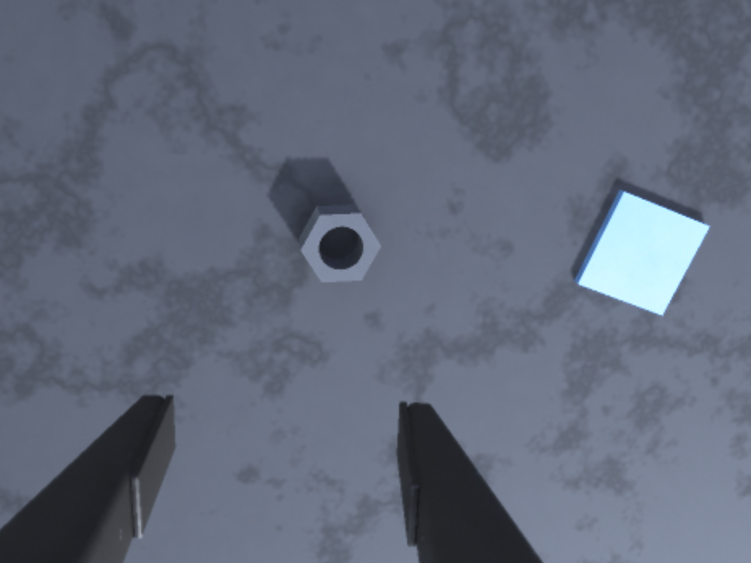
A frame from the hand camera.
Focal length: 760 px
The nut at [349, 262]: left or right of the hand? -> Right
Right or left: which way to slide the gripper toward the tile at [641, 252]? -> Right
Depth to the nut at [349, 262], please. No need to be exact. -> About 35 cm
